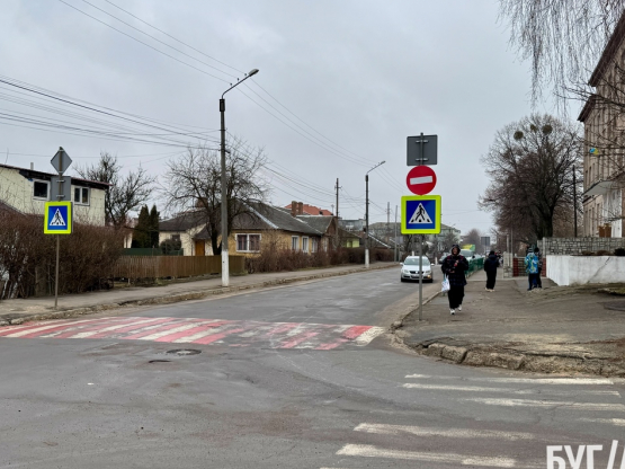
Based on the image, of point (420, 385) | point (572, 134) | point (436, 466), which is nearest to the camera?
point (436, 466)

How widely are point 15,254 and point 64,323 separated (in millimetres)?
5097

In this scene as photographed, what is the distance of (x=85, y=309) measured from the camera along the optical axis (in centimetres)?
1632

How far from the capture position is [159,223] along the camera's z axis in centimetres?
5760

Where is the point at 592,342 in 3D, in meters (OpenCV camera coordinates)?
(4.37, 1.68, 8.78)

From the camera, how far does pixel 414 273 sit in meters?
31.8

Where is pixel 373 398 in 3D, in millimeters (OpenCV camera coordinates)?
(695, 1870, 6439)

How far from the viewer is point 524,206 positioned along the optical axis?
53.2 m

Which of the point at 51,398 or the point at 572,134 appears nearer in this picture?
the point at 51,398

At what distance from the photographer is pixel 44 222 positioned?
1727 cm

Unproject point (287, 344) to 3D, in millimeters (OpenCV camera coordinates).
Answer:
(-460, 2044, 10518)

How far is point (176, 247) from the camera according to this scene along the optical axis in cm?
5574

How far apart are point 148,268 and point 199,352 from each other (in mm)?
17970

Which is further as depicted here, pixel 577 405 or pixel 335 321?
pixel 335 321

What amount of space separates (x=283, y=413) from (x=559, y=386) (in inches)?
136

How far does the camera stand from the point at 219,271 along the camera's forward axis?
35943 mm

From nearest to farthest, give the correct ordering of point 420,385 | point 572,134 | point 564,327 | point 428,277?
1. point 420,385
2. point 564,327
3. point 572,134
4. point 428,277

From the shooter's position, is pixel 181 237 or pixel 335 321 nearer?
pixel 335 321

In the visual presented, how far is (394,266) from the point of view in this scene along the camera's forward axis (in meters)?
62.4

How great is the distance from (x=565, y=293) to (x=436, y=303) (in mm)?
3717

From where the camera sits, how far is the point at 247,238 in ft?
174

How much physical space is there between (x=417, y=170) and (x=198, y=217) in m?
28.7

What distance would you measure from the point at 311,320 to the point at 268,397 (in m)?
7.54
